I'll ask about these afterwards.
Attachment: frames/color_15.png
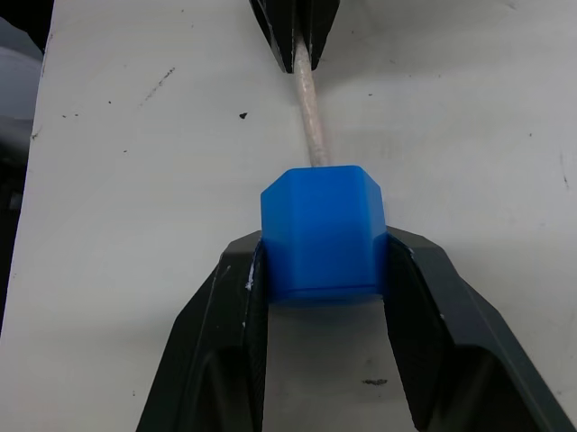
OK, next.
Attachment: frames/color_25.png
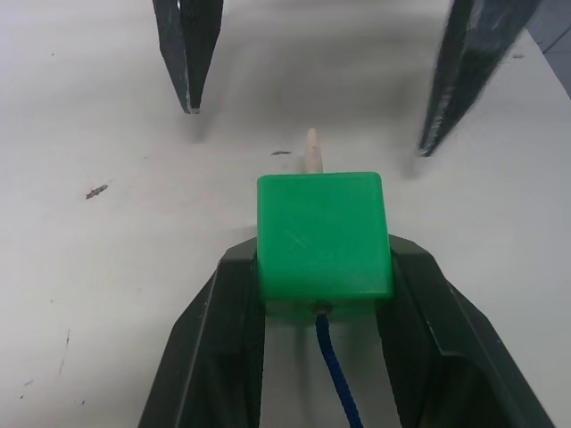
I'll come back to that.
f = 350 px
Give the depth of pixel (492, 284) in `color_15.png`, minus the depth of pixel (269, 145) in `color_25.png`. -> -2.6 cm
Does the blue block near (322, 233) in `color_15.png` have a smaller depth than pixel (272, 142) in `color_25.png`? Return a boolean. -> true
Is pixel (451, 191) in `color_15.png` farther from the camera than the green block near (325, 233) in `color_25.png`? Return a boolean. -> true
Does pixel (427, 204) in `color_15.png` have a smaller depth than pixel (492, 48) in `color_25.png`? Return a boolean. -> false
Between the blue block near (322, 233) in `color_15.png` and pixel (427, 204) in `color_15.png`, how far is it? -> 4.1 cm
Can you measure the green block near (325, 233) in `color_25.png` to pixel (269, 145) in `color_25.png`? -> 5.5 cm
